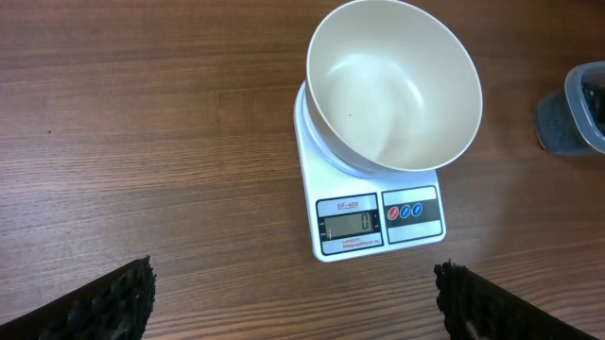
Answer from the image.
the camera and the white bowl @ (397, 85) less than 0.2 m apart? no
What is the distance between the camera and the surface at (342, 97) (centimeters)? Somewhere near 31.8 cm.
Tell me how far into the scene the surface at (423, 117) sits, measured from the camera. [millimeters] Around 331 mm.
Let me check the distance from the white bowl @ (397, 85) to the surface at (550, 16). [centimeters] Best guess: 36.7 cm.
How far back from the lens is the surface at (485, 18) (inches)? 18.0 in, roughly.
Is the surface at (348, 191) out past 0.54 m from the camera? no
